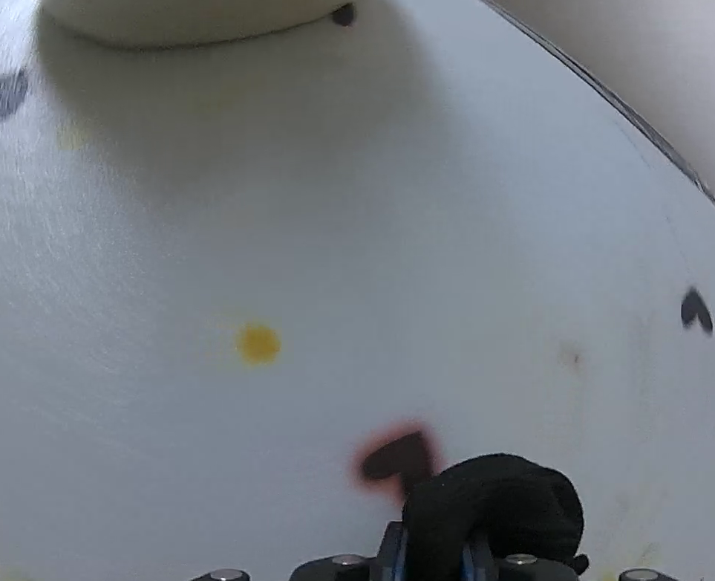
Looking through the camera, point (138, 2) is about 18.4 cm away.
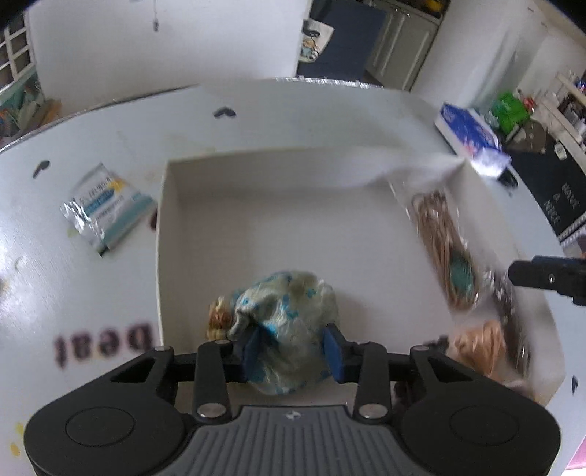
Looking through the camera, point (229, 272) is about 19.7 cm away.
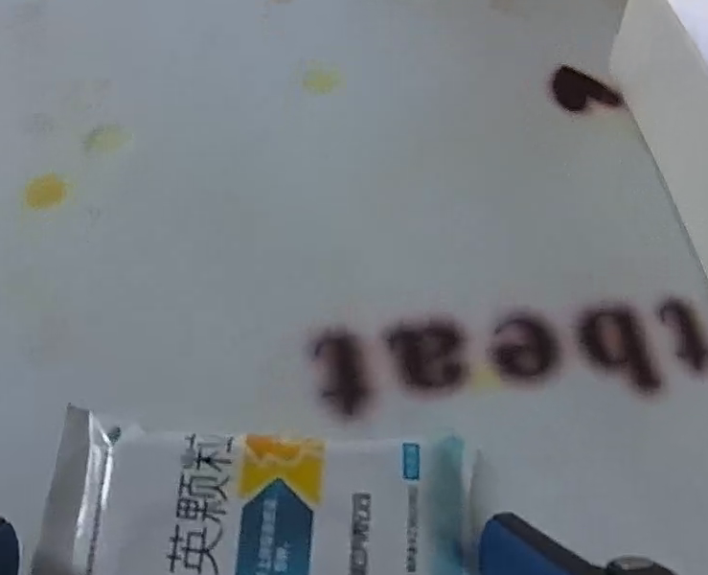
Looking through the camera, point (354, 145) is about 22.2 cm away.
